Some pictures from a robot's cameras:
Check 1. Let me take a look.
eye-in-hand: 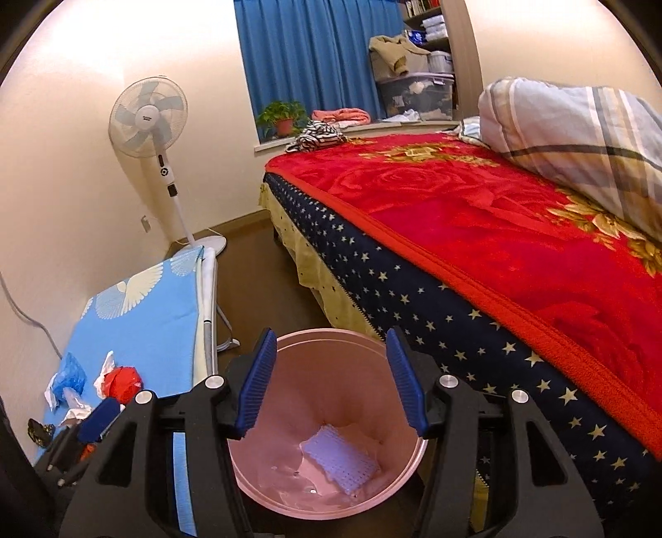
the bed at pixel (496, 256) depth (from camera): 19.5 cm
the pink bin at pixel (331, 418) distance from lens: 43.7 cm
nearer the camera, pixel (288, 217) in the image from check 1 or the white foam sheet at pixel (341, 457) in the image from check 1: the white foam sheet at pixel (341, 457) in the image from check 1
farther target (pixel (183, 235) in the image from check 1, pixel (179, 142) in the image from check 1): pixel (183, 235) in the image from check 1
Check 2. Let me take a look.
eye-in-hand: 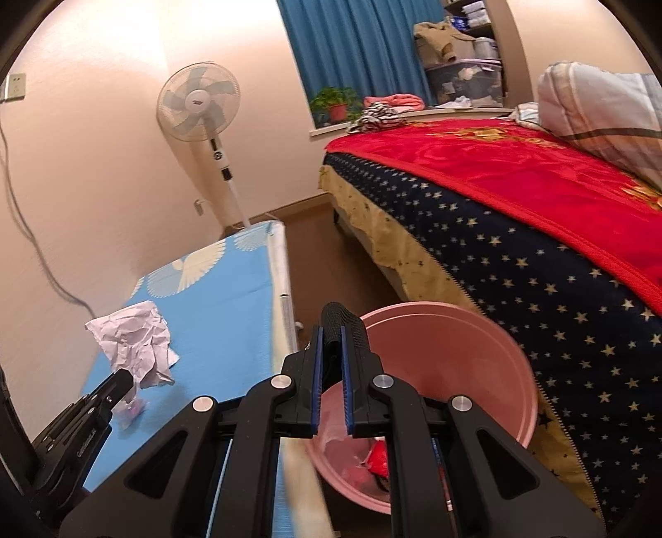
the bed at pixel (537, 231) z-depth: 17.1 cm
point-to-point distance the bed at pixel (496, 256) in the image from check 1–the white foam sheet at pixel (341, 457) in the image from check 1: 43.1 cm
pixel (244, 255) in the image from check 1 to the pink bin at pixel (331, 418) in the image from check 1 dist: 107.5 cm
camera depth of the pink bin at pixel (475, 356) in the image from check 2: 27.4 cm
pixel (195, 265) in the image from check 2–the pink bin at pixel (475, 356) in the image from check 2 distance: 61.2 cm
